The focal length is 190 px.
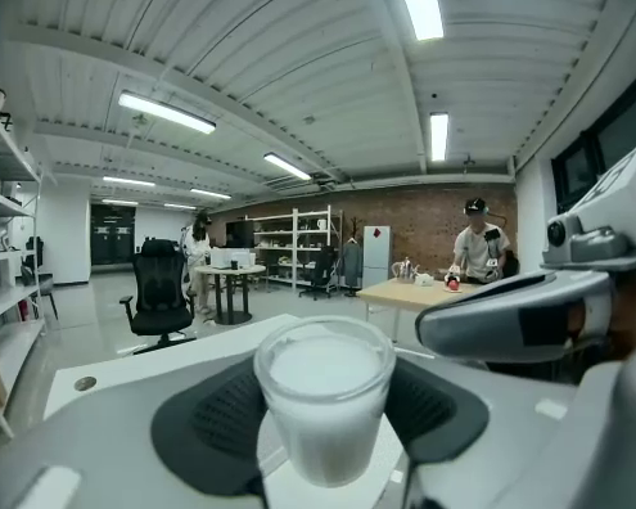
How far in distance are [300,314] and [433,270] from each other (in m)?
2.102

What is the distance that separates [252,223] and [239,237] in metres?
0.400

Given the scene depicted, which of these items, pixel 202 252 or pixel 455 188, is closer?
pixel 202 252

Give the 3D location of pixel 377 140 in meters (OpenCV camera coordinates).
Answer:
(0.715, -1.410, 2.139)

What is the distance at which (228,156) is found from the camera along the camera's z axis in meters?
2.697

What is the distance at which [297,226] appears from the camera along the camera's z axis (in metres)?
3.650

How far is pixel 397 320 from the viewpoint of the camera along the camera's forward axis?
1.467m

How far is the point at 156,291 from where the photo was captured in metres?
1.129

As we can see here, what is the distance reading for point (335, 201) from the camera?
3550 millimetres

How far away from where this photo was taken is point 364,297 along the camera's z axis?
3.061 ft

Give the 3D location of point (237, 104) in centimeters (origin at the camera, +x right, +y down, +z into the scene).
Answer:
(-76.6, -140.3, 149.8)

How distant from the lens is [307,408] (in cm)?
6.3

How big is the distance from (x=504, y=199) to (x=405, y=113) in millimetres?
2082

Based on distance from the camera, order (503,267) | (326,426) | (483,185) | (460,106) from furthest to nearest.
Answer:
(483,185), (460,106), (503,267), (326,426)

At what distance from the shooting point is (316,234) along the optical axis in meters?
3.589

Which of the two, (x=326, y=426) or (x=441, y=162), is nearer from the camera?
(x=326, y=426)

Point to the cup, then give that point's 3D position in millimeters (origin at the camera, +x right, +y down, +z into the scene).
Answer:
(323, 402), at (1, 57, 63)

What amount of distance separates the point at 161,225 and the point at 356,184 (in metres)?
4.445
